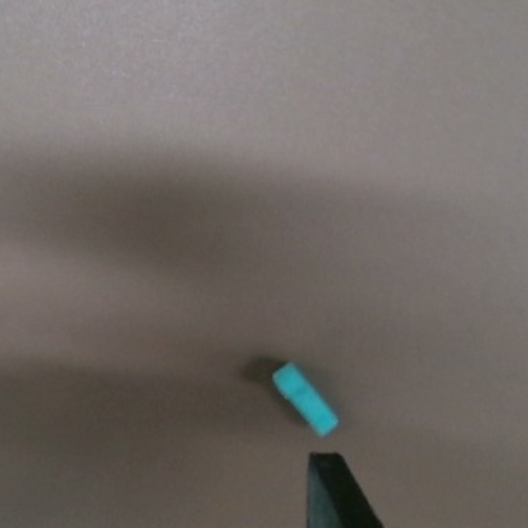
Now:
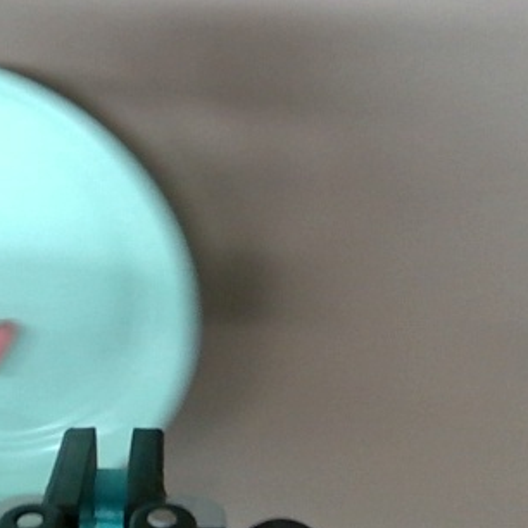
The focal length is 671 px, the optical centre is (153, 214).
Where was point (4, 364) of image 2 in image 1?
out of view
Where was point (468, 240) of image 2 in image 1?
out of view
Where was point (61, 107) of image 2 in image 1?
out of view
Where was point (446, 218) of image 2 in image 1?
out of view
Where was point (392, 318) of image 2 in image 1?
out of view
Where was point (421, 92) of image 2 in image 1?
out of view
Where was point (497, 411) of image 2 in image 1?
out of view
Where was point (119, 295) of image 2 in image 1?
out of view
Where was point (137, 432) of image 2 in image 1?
on the gripper
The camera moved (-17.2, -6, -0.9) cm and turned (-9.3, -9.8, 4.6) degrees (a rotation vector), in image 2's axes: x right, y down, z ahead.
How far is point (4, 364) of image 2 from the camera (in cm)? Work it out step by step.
Same point in image 1: out of view, so can't triangulate
Depth by eye ~ 29.4 cm
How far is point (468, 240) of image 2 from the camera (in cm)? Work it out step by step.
Same point in image 1: out of view, so can't triangulate
Depth by eye ~ 25.4 cm
